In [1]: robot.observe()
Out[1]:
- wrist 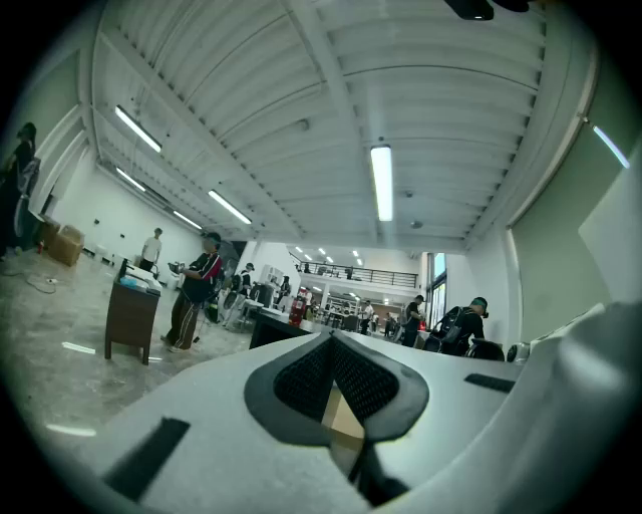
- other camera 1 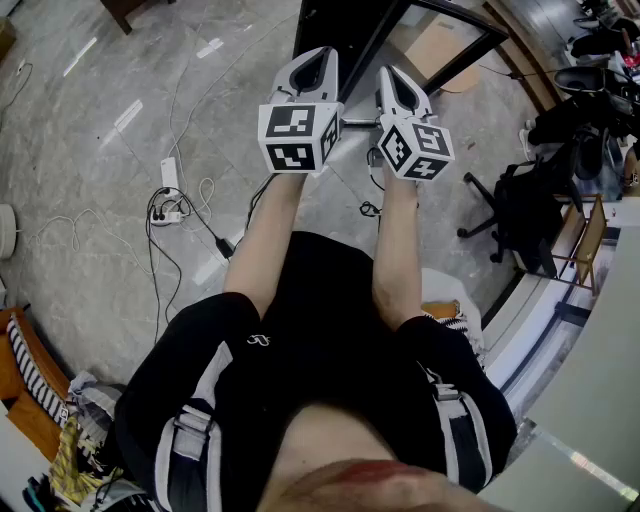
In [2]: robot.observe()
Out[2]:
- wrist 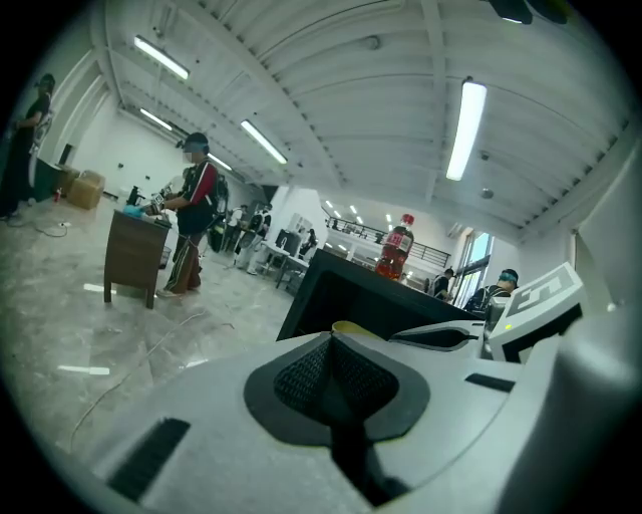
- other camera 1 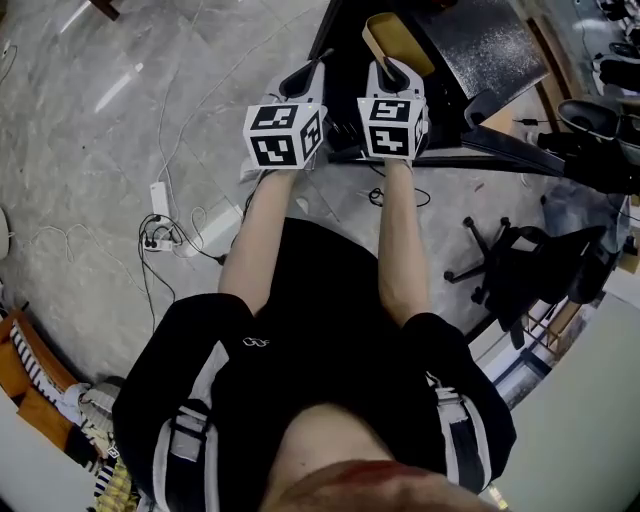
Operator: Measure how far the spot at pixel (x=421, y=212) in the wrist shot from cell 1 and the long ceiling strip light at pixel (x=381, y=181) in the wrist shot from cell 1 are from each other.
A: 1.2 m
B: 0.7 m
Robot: A
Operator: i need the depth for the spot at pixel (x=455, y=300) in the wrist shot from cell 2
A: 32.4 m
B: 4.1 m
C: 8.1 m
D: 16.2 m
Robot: B
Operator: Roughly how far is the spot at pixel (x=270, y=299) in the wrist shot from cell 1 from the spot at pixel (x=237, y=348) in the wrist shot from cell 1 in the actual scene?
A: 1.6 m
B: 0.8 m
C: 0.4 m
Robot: A
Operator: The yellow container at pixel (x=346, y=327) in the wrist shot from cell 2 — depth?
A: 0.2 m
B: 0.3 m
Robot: B
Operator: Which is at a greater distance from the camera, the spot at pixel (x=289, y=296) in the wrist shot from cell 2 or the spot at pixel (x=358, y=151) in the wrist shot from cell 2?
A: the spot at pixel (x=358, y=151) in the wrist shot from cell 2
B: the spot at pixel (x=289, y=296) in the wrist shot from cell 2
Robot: B
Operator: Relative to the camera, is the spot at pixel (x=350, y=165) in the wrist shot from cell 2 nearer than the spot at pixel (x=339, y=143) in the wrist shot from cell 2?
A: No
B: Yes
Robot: A
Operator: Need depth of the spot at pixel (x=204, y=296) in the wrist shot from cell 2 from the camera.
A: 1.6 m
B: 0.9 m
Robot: A
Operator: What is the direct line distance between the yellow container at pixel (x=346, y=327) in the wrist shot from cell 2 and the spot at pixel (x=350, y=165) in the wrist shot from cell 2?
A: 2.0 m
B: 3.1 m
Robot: B
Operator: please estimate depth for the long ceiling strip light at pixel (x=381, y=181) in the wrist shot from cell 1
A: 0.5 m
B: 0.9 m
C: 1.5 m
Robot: C
